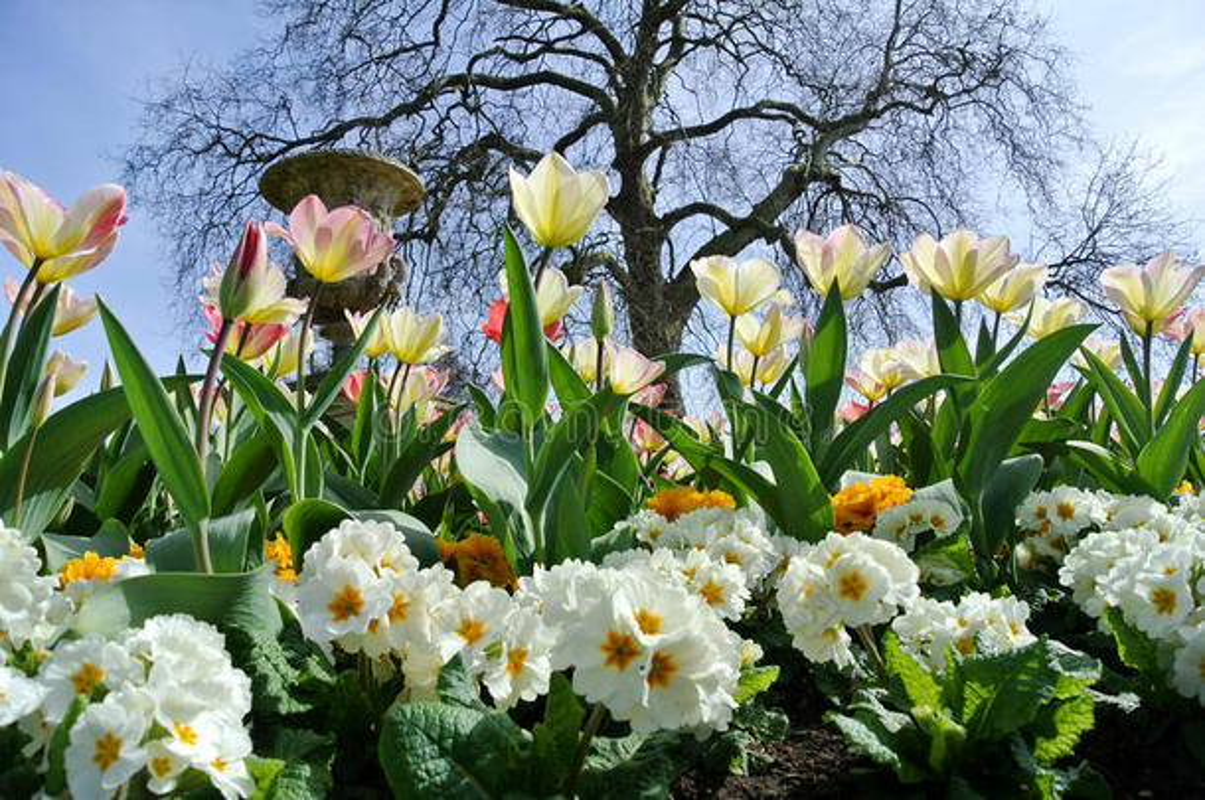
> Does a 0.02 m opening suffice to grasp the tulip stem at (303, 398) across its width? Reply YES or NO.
YES
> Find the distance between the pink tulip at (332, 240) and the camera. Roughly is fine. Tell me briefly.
It's about 0.97 m away.
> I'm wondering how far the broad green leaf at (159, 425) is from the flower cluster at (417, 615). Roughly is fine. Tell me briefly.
roughly 0.24 m
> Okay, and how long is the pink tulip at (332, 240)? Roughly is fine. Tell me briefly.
0.10 m, roughly.
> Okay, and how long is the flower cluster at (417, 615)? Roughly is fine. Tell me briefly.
0.16 m.
